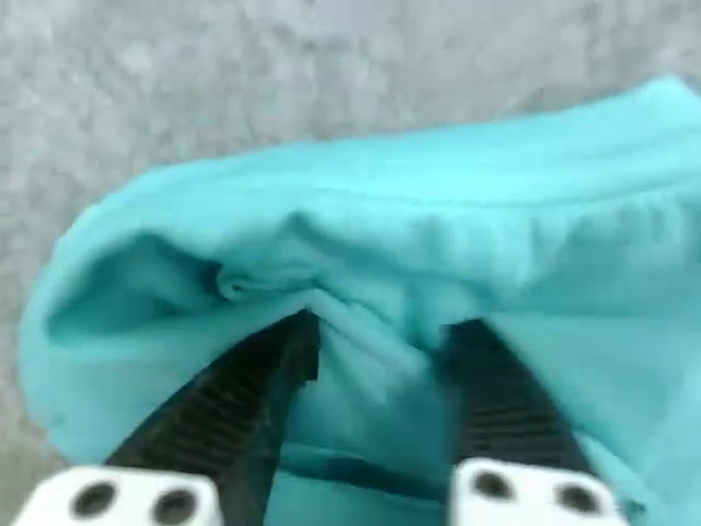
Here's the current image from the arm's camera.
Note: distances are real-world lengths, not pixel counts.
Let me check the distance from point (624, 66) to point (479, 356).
2.5 inches.
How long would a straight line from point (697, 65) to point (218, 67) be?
3.6 inches.
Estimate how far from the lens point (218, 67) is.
3.7 inches.
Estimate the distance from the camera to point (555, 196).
3.9 inches.
